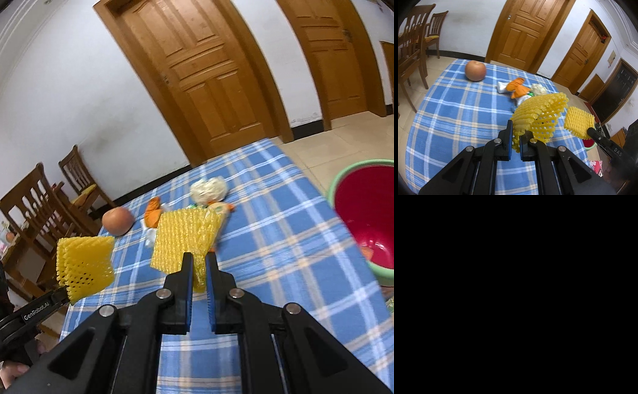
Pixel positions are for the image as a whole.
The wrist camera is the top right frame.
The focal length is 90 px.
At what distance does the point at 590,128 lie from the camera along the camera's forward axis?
14.7 cm

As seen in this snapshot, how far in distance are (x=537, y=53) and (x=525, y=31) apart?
1.600 ft

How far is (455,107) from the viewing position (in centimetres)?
19.3

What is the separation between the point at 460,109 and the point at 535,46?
1752mm

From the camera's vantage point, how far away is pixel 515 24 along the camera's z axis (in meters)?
1.217

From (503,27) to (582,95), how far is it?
2662 millimetres

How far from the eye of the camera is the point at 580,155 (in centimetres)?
21.9

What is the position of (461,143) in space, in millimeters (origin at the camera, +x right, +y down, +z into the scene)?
(-112, 89, 146)

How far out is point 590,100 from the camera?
2.369m

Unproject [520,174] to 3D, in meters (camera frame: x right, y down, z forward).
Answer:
(0.006, 0.154, 0.143)

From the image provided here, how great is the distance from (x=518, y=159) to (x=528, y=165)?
0.026 metres

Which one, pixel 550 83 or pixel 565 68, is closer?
pixel 550 83

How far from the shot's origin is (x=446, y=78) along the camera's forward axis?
242 millimetres

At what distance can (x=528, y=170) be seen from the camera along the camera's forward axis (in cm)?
15.4

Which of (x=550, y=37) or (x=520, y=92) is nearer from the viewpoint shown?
(x=520, y=92)

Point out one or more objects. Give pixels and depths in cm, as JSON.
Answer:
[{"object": "pale wad", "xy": [539, 88], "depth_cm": 31.8}, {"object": "apple", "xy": [475, 70], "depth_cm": 25.2}, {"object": "orange wrapper", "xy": [517, 87], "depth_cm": 26.1}]

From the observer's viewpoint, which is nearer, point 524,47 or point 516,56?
point 524,47

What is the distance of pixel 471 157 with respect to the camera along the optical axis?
5.3 centimetres
